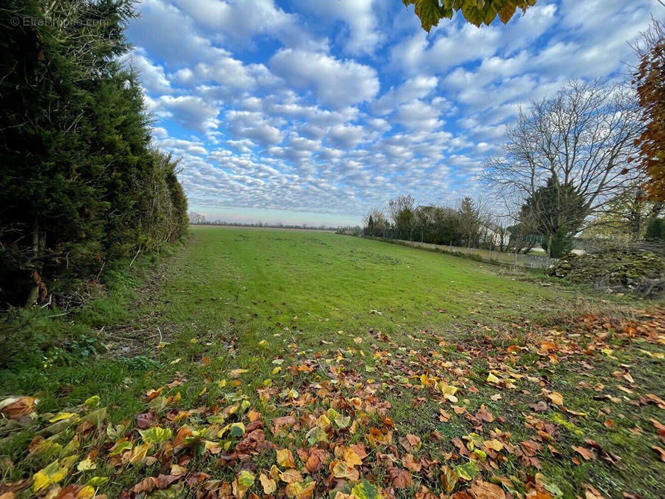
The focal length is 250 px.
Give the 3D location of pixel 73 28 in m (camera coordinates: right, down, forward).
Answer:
(-4.32, -3.69, 4.18)

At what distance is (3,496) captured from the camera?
3.95ft

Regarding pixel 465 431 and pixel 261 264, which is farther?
pixel 261 264

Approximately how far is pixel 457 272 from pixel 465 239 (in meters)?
13.6

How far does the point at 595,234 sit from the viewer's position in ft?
62.0

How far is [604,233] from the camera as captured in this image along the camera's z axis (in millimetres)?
18078

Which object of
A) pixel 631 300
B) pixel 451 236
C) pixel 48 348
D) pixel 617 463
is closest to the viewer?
pixel 617 463

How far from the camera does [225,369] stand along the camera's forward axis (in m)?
3.05

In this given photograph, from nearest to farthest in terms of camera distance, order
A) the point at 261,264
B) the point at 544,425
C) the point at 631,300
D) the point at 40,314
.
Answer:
the point at 544,425, the point at 40,314, the point at 631,300, the point at 261,264

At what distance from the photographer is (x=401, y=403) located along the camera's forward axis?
97.1 inches

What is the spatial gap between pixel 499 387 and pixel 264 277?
7087 millimetres

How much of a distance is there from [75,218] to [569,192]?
2452 cm

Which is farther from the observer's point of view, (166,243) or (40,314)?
(166,243)

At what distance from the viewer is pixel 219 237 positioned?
22766 millimetres

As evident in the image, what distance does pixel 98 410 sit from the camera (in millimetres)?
1866

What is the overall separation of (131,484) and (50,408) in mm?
1150

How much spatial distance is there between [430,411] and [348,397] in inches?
30.5

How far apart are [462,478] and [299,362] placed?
7.21 ft

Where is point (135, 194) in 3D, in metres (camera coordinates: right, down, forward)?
(-5.06, -1.42, 6.45)

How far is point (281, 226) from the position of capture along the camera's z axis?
6881 centimetres

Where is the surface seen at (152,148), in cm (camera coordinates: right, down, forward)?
(-766, -429, 1068)

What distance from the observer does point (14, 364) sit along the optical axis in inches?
89.5

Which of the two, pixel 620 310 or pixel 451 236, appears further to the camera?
pixel 451 236
